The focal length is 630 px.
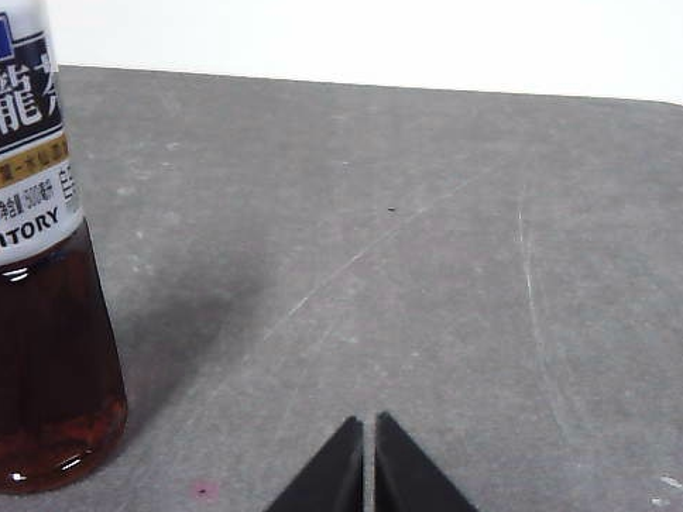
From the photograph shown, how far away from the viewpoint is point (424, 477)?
93mm

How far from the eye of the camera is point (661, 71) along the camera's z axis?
2.248ft

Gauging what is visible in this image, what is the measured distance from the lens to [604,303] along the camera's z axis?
0.37 metres

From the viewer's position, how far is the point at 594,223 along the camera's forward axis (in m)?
0.46

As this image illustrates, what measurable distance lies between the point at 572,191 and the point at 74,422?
40.4cm

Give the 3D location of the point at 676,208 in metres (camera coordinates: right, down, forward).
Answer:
(0.261, -0.037, 0.491)

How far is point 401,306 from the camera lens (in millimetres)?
353

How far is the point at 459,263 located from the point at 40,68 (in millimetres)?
272

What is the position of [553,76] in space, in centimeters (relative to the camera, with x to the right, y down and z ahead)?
(22.9, -19.3, 69.0)

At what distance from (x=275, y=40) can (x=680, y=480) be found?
0.55 m

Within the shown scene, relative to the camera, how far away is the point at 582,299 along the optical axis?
0.37 meters

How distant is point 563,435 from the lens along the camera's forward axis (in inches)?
10.96

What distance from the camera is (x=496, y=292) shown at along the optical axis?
0.37 meters

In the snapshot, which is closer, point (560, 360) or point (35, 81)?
point (35, 81)

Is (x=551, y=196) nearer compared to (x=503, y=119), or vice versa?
(x=551, y=196)

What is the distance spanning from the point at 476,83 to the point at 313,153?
0.847 ft

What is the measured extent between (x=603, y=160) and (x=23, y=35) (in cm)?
50.4

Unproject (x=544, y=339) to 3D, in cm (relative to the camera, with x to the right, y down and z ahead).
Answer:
(10.9, 4.5, 33.7)

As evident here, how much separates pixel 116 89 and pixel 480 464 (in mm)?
511

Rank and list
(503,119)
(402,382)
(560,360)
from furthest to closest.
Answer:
(503,119), (560,360), (402,382)

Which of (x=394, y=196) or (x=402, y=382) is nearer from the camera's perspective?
(x=402, y=382)

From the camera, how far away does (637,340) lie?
1.119 ft

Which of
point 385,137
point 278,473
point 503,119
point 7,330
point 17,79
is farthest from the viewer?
point 503,119
